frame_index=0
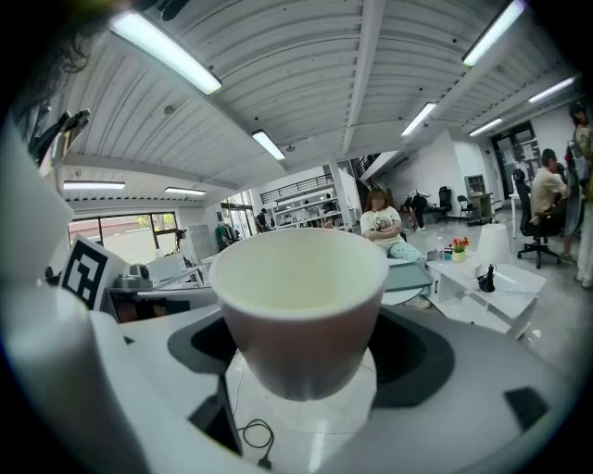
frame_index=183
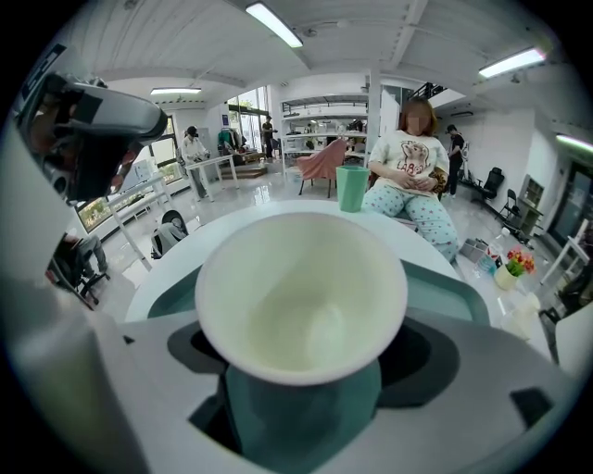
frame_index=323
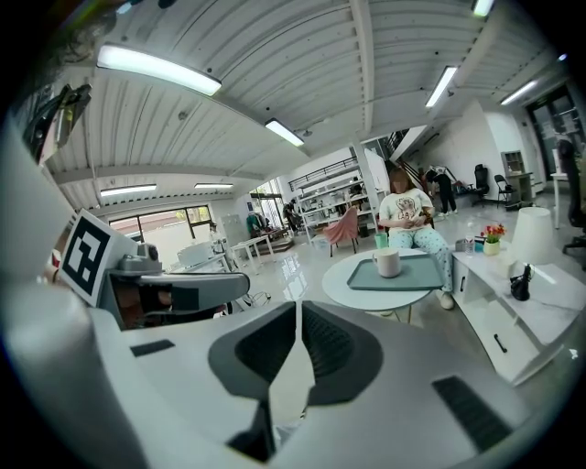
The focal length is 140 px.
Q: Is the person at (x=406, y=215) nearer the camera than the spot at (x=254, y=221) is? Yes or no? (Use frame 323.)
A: yes
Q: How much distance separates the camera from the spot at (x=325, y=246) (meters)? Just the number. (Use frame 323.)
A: 3.56
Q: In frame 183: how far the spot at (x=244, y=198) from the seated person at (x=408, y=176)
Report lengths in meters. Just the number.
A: 2.37
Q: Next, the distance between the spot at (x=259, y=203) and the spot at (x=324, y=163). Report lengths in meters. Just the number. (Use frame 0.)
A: 3.02
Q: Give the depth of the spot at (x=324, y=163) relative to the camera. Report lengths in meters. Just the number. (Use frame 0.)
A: 4.00
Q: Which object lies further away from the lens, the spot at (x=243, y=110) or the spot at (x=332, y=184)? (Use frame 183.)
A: spot at (x=243, y=110)
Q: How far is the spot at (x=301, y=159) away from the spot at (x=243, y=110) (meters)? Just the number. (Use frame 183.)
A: 5.18
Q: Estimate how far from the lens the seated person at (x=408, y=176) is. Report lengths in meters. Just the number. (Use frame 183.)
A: 0.61
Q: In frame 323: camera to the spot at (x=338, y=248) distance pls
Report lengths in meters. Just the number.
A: 3.10
